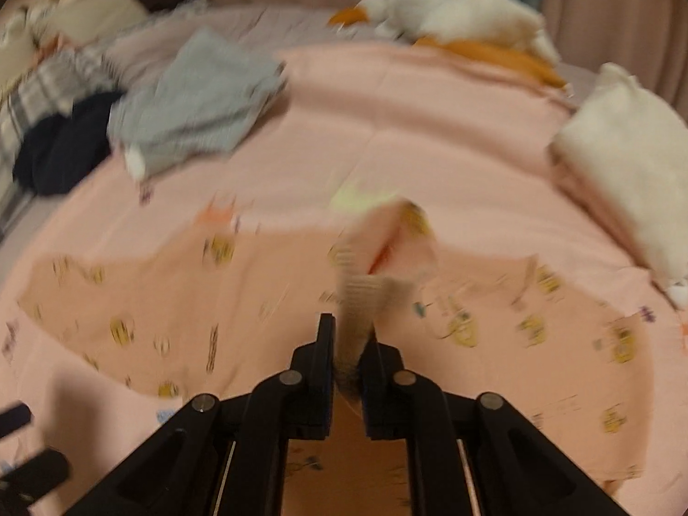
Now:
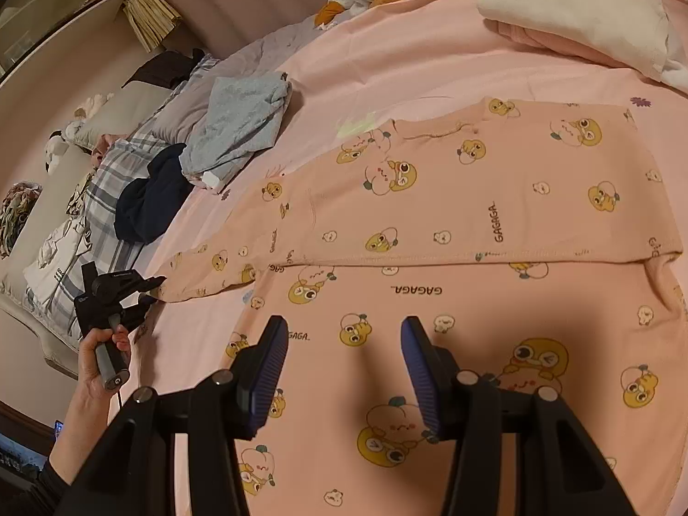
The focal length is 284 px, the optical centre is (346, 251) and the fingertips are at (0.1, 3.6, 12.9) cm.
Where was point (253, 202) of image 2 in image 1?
[188, 260]
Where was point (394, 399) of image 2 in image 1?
out of view
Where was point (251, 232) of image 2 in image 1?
[177, 312]
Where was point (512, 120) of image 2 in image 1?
[555, 303]
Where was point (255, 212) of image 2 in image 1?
[188, 280]
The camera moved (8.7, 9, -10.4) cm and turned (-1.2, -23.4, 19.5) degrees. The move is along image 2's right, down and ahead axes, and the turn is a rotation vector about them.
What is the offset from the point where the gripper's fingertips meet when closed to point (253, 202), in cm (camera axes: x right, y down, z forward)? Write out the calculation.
In image 1: (188, 260)
Lens distortion: too large to triangulate
Depth ≈ 34.0 cm
Right of the camera ≈ -11.7 cm
Down from the camera ≈ -6.2 cm
Offset = (right, down, depth) − fingertips = (-11.7, -6.2, 34.0) − (0.1, 3.6, 12.9) = (-11.8, -9.8, 21.1) cm
Between the fingers? no
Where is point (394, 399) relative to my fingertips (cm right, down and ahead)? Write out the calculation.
In image 1: out of view, so can't triangulate
Depth ≈ 14.8 cm
Right of the camera ≈ 2.8 cm
Down from the camera ≈ 8.6 cm
Offset = (right, down, depth) − fingertips = (2.8, 8.6, 14.8) − (0.1, 3.6, 12.9) = (2.7, 5.0, 1.9) cm
Between the fingers? no
